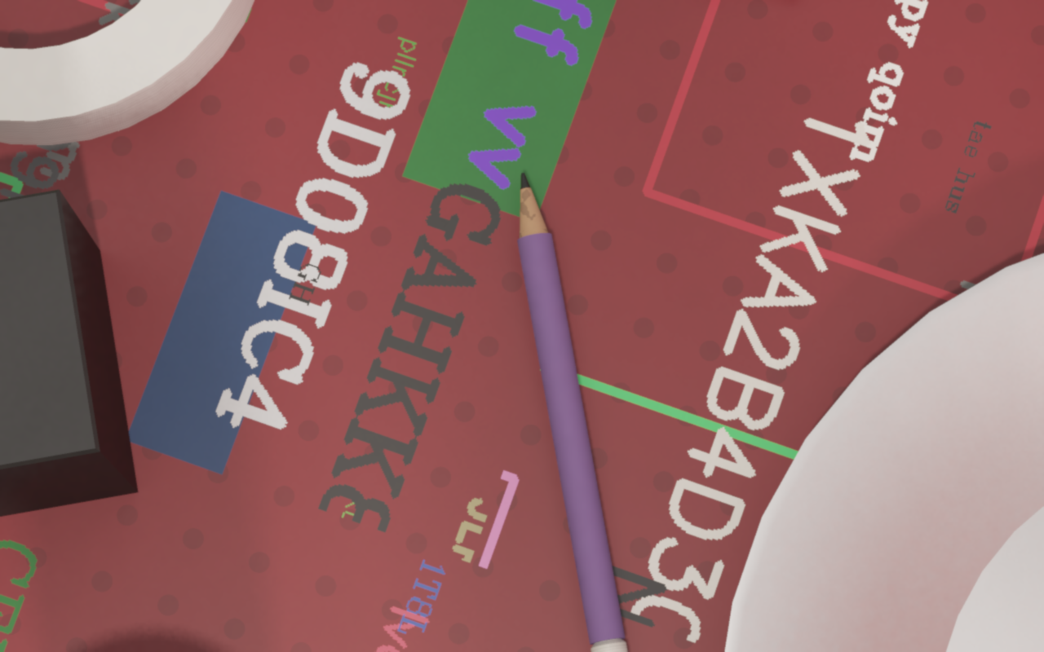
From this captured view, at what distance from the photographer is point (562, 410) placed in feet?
2.598

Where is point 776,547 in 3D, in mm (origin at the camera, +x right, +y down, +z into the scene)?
(58, 51, 774)

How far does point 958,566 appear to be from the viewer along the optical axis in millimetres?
786

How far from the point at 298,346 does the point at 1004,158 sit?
0.575 ft

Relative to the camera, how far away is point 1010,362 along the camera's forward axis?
786mm

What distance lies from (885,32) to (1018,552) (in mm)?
130

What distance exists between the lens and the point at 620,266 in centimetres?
80.7

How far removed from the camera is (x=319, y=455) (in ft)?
2.622

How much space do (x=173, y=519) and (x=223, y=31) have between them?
0.117 metres

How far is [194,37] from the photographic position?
0.794 metres

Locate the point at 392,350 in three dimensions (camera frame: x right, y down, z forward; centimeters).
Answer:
(-3.1, 0.6, 80.4)

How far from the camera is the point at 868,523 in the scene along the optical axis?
78.0 centimetres

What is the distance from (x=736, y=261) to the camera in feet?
2.646

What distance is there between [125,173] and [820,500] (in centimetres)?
18.5

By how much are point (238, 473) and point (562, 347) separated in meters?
0.082

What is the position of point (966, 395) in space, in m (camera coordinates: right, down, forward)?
(0.103, 0.016, 0.785)

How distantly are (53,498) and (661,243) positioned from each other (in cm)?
15.6

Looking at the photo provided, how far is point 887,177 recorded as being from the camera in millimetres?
810
